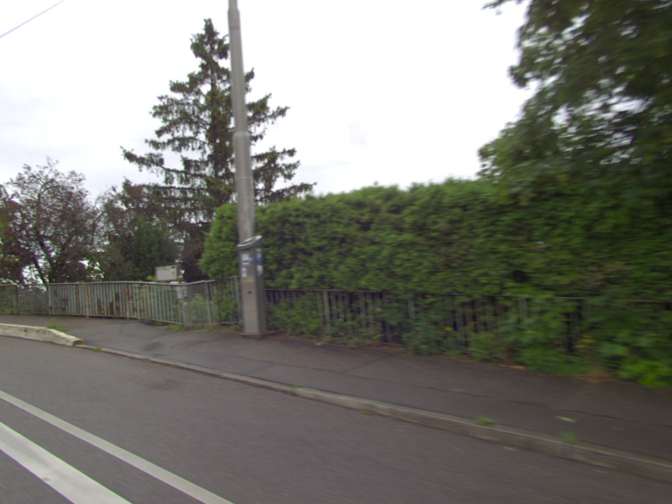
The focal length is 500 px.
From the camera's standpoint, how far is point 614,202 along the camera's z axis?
5.82 meters

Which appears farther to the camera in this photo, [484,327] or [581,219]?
[484,327]

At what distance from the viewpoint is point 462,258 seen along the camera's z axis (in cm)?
711

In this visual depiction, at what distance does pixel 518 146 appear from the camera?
27.8ft

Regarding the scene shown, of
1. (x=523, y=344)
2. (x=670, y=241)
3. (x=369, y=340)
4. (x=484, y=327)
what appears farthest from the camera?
(x=369, y=340)

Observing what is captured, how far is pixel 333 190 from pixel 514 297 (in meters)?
3.51

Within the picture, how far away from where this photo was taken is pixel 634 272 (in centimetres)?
602

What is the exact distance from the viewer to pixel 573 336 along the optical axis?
255 inches

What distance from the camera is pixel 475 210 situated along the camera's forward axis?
7027 mm

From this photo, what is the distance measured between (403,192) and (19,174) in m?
13.4

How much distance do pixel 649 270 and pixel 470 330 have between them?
2481 mm

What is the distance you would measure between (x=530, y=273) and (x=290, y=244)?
4197mm

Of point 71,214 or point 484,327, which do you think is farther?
point 71,214

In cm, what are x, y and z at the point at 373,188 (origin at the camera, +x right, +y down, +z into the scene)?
(65, -109, 897)

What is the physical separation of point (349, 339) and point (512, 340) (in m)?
2.55

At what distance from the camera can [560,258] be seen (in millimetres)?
6405

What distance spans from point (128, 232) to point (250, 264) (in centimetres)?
880

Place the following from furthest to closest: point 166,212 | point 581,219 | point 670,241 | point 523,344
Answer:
1. point 166,212
2. point 523,344
3. point 581,219
4. point 670,241

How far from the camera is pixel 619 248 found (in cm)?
610

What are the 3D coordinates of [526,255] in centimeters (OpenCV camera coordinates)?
(238, 5, 668)

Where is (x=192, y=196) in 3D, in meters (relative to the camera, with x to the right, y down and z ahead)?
(-6.43, -2.43, 21.75)

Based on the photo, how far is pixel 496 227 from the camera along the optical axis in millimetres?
6912
